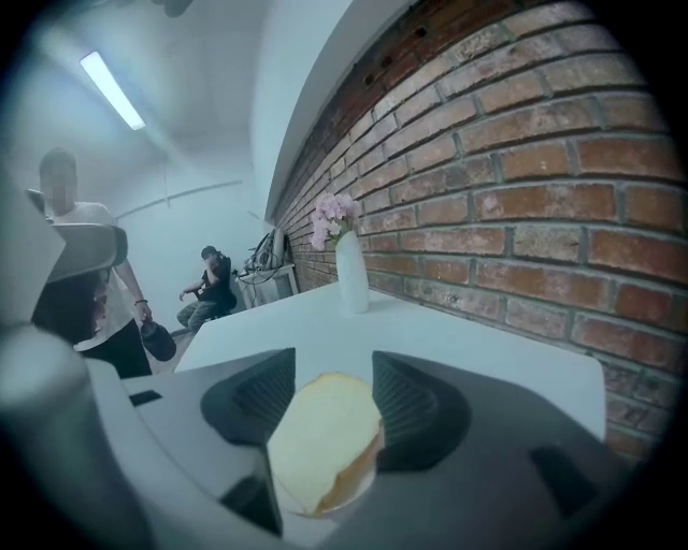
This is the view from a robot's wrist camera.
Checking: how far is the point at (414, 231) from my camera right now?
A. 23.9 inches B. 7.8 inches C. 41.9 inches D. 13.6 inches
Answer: D
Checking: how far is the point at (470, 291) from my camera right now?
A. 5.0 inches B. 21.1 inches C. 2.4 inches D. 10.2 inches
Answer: D
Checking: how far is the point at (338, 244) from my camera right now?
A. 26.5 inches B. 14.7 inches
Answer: B
